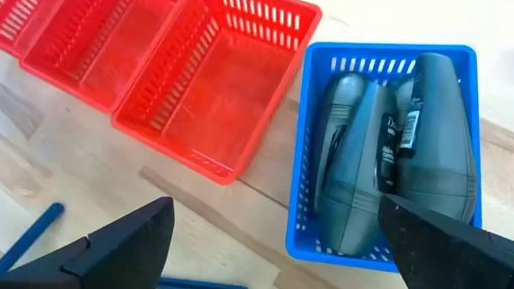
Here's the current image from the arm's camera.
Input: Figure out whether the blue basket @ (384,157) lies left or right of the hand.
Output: right
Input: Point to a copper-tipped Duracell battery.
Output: not in this picture
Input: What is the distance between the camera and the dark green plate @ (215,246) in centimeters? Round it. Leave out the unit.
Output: dark green plate not found
